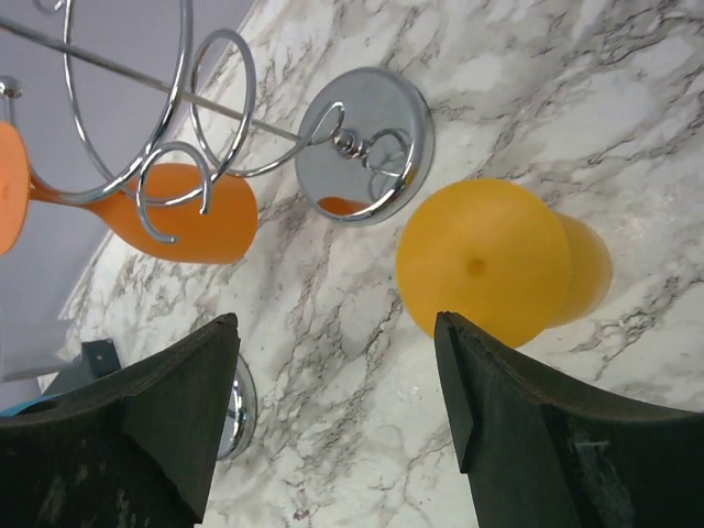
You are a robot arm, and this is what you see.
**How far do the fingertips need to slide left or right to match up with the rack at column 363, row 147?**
Right 14 millimetres.

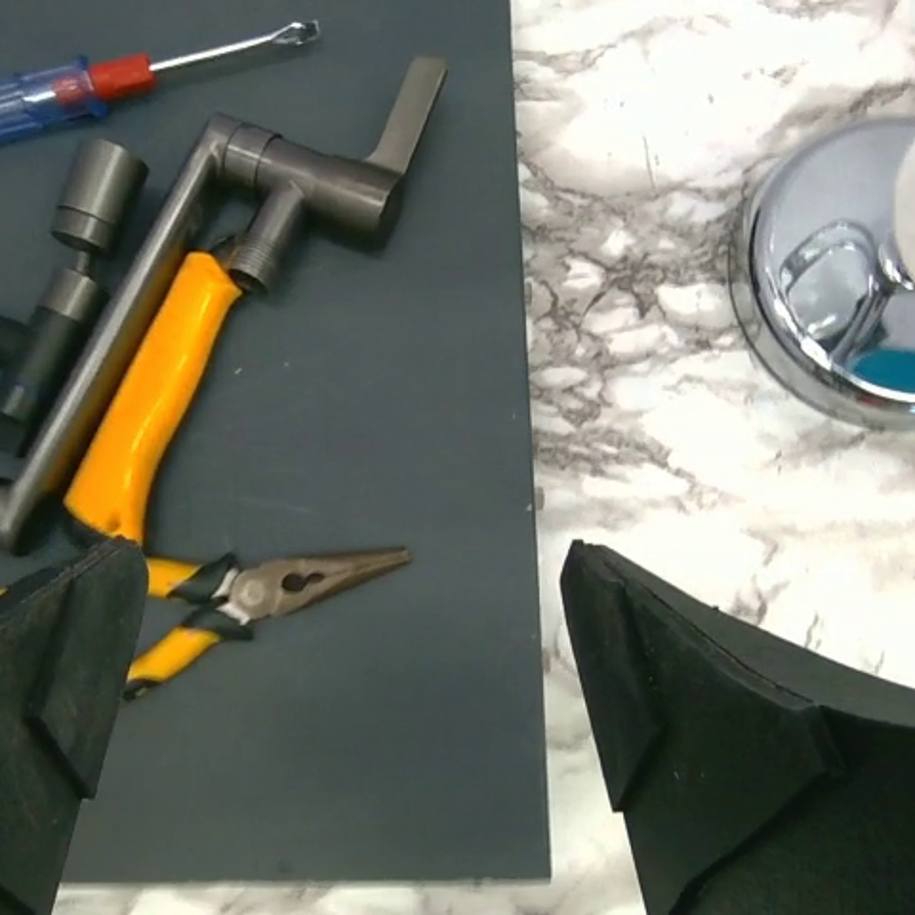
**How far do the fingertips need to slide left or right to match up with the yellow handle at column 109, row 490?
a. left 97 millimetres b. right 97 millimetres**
a.

